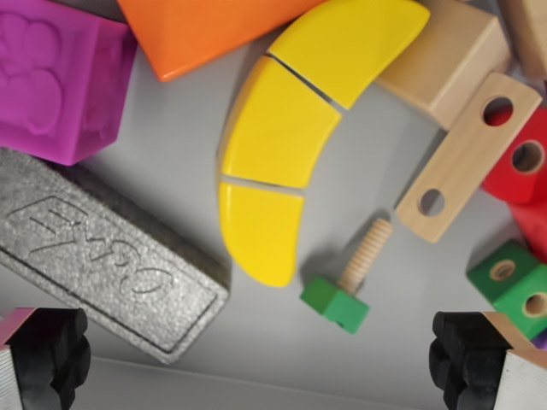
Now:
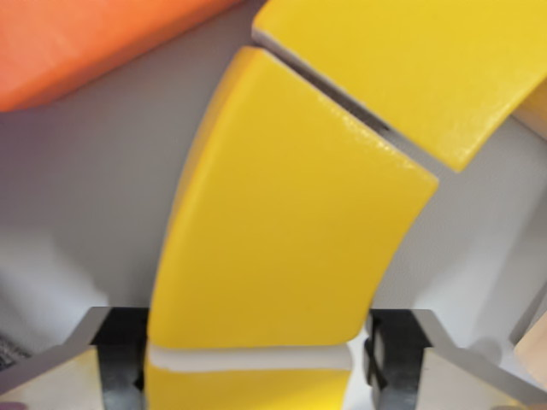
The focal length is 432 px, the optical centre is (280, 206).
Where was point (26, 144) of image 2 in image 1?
[157, 100]
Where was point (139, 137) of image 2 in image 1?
[210, 97]
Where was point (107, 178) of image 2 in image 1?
[194, 118]
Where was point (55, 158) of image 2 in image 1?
[170, 107]
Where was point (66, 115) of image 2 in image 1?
[176, 87]
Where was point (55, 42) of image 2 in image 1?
[188, 53]
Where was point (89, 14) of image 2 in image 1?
[202, 42]
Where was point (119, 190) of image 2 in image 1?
[199, 124]
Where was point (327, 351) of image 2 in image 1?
[297, 192]
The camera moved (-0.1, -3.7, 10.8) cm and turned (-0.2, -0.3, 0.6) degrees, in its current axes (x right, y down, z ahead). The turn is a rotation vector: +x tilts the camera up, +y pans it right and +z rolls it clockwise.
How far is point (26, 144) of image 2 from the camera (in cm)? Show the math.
Match in image 1: (157, 100)
Lens distortion: small
Corrected for the turn = (157, 100) rotated by (0.2, 0.3, -0.6) degrees = (158, 100)
Parallax in x = 158 − 26 = 132 px
Pixels from centre = 158 − 280 = -122 px
Depth = (focal length × move right − pixels from centre × move ahead) ÷ parallax = (432 × (-0.1) − (-122) × 10.8) ÷ 132 = (-43.2 − (-1317.6)) ÷ 132 = 1274.4 ÷ 132 = 9.7 cm
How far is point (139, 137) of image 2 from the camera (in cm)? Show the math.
Match in image 1: (210, 97)
Lens distortion: small
Corrected for the turn = (210, 97) rotated by (0.2, 0.3, -0.6) degrees = (211, 96)
Parallax in x = 211 − 139 = 72 px
Pixels from centre = 211 − 280 = -69 px
Depth = (focal length × move right − pixels from centre × move ahead) ÷ parallax = (432 × (-0.1) − (-69) × 10.8) ÷ 72 = (-43.2 − (-745.2)) ÷ 72 = 702 ÷ 72 = 9.8 cm
